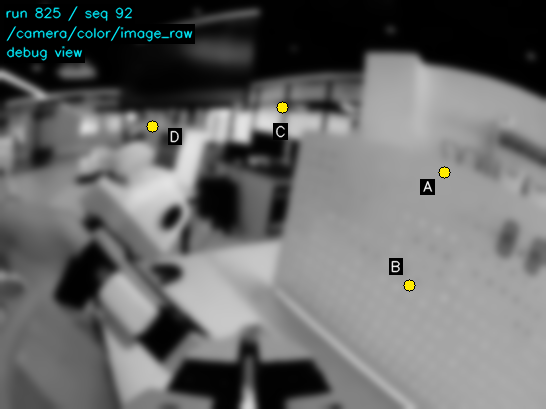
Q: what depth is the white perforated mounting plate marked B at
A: 28.2 centimetres
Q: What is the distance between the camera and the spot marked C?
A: 461.8 centimetres
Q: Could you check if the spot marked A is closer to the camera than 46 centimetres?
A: Yep
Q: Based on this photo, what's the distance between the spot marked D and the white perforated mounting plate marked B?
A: 479.4 centimetres
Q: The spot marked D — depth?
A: 397.3 centimetres
